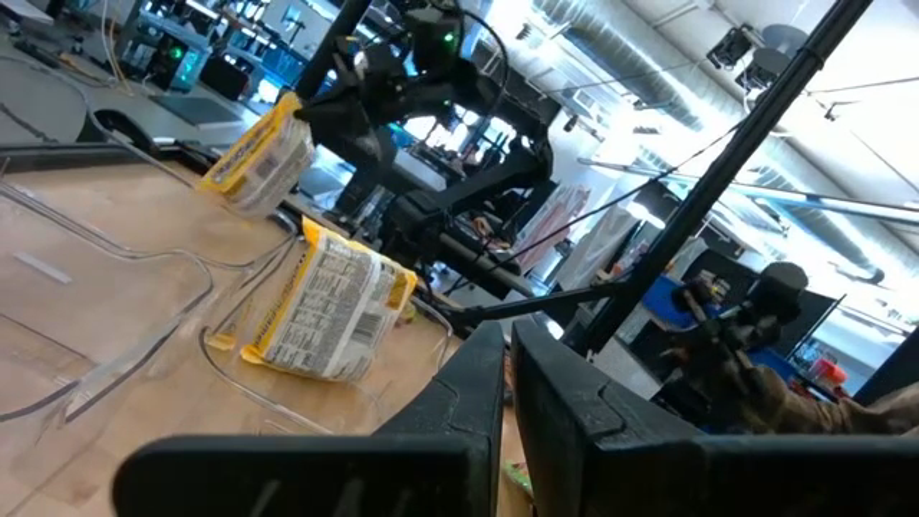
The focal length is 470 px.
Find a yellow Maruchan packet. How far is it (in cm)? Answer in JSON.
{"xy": [346, 293], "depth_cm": 37.6}
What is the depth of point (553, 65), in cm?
484.7
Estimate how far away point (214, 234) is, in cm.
54.2
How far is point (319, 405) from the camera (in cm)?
39.5
